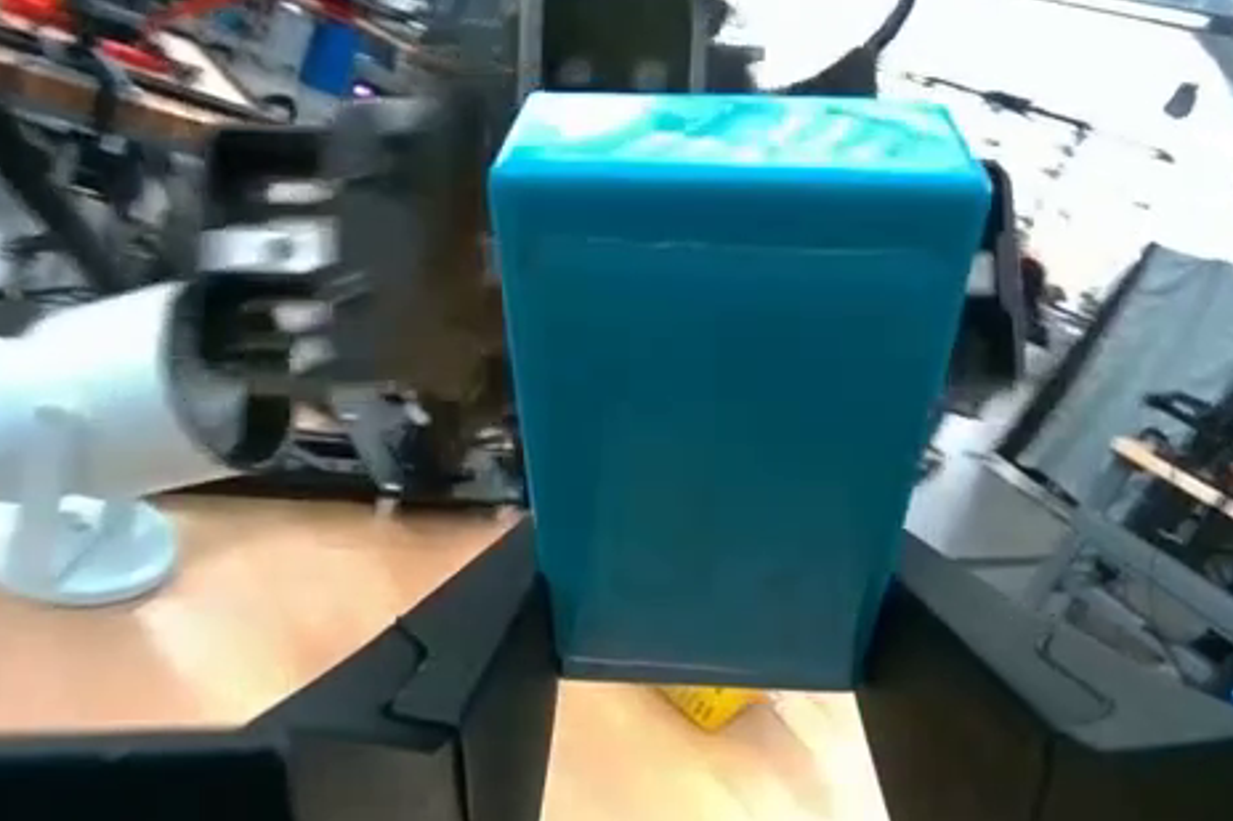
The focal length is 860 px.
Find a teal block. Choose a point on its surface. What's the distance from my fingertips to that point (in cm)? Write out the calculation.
Where the fingertips would meet: at (709, 558), depth: about 10.9 cm
Teal block: at (724, 386), depth: about 7.9 cm
Forward = object depth - fingertip depth = 7.9 - 10.9 = -3.0 cm
Right of the fingertips: about -0.2 cm
Down from the fingertips: about -2.1 cm
Total distance = sqrt(forward^2 + right^2 + down^2) = sqrt((-3.0)^2 + (-0.2)^2 + (-2.1)^2) = 3.7 cm
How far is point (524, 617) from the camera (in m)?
0.079
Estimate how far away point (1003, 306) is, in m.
0.208
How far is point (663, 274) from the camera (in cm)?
7.3
